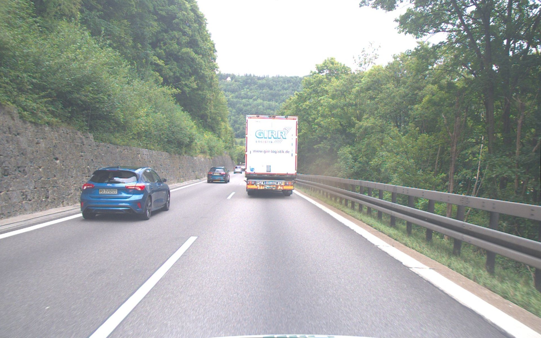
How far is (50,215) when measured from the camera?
13474 millimetres

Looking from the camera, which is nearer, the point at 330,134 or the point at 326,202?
the point at 326,202

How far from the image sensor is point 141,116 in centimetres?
2742

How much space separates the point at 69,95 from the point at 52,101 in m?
1.21

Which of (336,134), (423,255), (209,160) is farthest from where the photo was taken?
(209,160)

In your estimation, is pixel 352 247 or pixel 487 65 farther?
pixel 487 65

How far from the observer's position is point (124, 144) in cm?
2360

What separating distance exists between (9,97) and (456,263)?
1269cm

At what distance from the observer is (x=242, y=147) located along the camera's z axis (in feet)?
71.3

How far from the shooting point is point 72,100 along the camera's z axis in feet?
55.2

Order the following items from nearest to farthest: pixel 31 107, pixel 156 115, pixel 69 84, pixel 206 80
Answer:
pixel 31 107
pixel 69 84
pixel 156 115
pixel 206 80

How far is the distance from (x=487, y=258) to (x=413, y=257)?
1.99 metres

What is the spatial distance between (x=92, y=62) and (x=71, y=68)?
1.80 m

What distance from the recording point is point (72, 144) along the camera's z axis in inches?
668

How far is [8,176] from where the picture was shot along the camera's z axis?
1216cm

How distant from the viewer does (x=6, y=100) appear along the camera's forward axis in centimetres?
1257

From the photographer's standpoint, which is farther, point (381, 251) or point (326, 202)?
point (326, 202)

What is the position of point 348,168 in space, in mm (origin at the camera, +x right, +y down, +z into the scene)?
(7507, 222, 46220)

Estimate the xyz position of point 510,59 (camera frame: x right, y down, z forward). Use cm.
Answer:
(759, -326, 1463)

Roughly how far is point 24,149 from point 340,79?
144ft

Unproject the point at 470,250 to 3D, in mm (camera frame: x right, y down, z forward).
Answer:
(3832, 1575, 8936)

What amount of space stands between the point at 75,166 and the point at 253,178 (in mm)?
8813

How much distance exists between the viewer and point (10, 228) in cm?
1081
